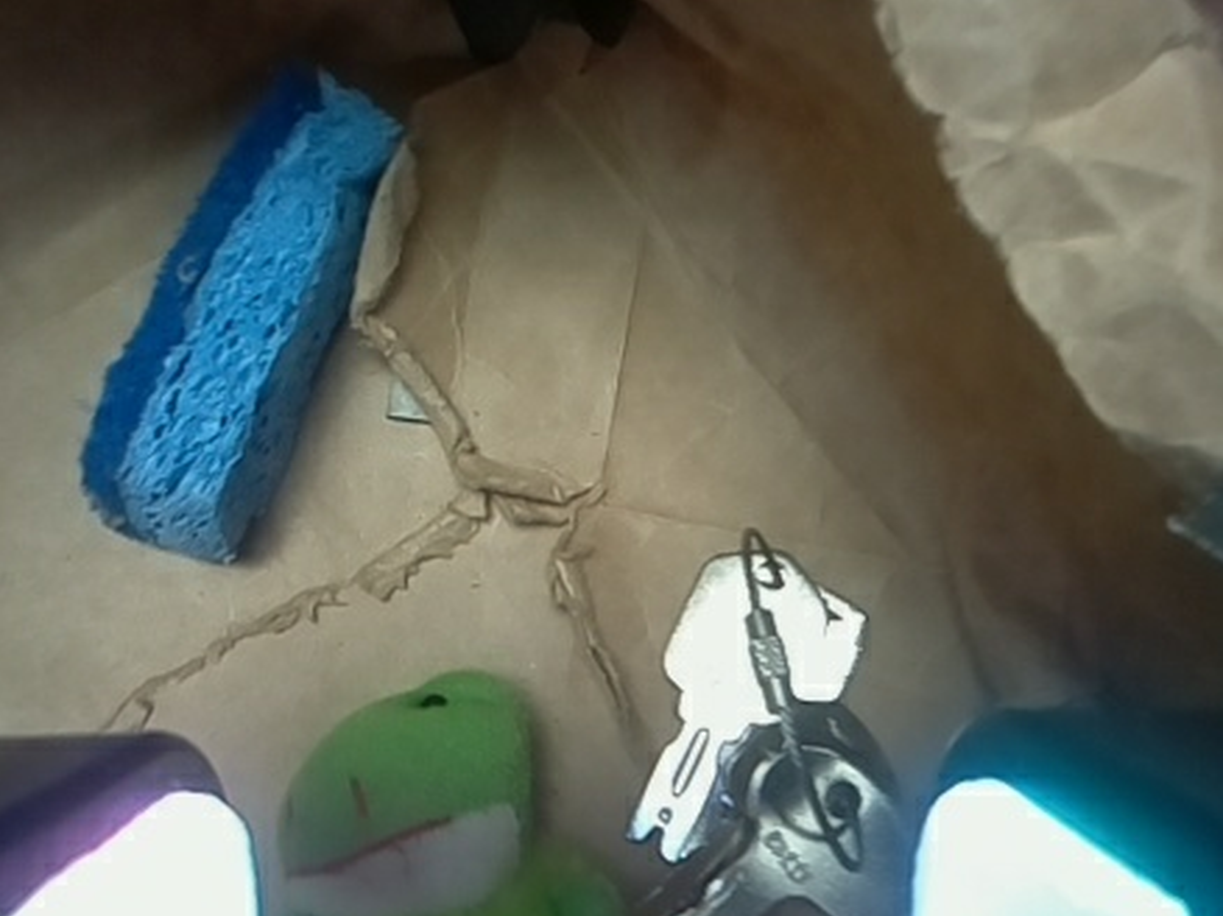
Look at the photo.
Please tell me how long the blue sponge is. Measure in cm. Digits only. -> 7.3
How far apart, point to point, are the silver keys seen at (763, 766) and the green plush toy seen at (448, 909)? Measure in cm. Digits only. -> 5.8
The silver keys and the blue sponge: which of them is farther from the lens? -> silver keys
